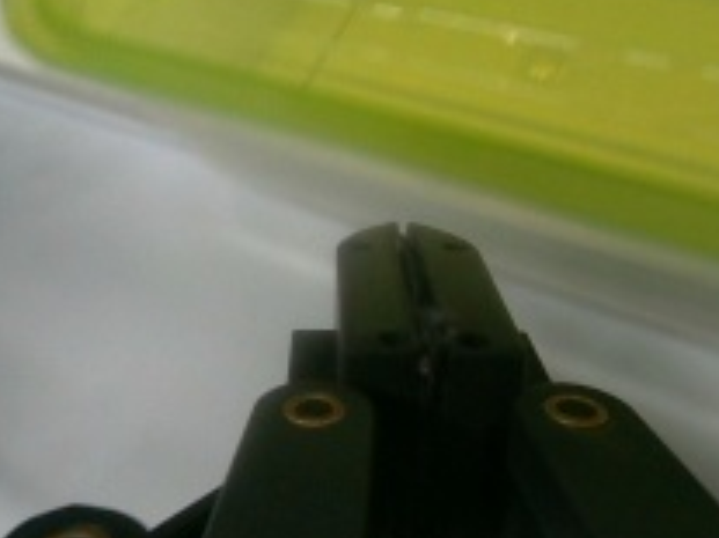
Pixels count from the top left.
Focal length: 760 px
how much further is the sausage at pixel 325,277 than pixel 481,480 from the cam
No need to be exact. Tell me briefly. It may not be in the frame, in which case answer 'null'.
null
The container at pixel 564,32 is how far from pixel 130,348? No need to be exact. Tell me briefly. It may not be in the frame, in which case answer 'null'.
A string stretched from pixel 130,348 to the container at pixel 564,32 would measure 0.11 meters.
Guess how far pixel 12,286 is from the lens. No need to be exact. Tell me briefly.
Pixel 12,286 sits 0.17 meters from the camera.
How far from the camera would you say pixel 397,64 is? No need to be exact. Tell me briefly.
The depth of pixel 397,64 is 0.16 meters.
